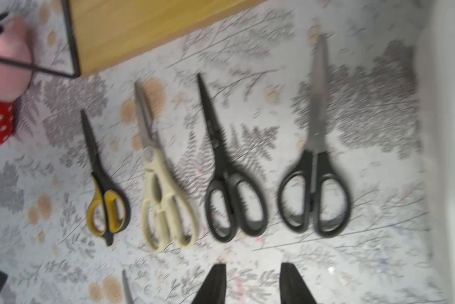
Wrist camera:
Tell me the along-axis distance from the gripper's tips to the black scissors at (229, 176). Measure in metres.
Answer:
0.127m in the pointing direction.
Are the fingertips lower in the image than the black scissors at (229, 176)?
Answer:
Yes.
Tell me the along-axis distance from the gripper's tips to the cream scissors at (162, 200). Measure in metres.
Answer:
0.140m in the pointing direction.
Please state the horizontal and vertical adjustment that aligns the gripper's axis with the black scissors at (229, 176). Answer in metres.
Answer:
Shift 0.026m left and 0.031m down.
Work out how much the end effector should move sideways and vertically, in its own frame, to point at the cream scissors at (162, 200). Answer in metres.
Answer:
It's 0.109m left and 0.070m down.
